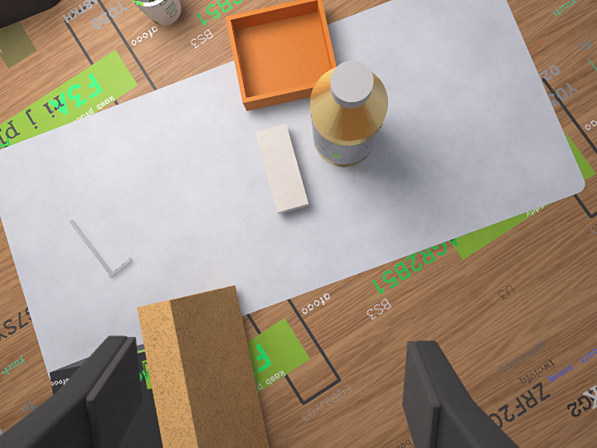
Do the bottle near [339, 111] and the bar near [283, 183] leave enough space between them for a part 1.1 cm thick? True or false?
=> true
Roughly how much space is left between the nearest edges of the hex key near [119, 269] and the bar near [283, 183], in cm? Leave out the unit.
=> 15.5
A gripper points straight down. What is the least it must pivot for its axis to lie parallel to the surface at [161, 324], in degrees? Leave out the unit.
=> 73
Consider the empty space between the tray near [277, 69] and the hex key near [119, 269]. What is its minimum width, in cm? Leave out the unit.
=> 19.0
